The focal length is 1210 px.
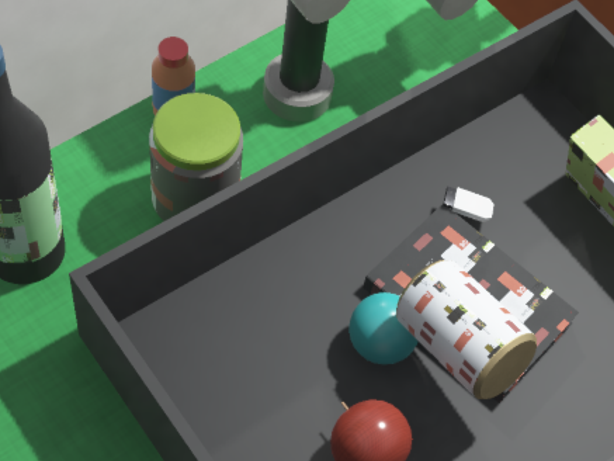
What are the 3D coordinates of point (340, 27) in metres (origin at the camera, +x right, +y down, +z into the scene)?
(0.038, -0.230, 1.368)

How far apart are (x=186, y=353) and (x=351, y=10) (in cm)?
46.8

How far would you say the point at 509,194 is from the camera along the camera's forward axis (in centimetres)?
126.7

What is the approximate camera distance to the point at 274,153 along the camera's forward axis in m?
1.271

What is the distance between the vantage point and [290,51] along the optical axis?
1.223 metres

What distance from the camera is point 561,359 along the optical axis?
1173 millimetres

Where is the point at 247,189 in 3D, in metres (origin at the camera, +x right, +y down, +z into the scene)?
(-0.054, -0.038, 1.106)

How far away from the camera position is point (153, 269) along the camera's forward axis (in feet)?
3.653

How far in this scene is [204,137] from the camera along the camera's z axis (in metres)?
1.123

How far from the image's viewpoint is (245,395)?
1126 mm

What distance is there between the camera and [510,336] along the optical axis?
40.07 inches

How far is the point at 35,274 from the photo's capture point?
3.802ft

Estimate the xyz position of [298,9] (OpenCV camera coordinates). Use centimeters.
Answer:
(-0.8, -21.0, 114.9)
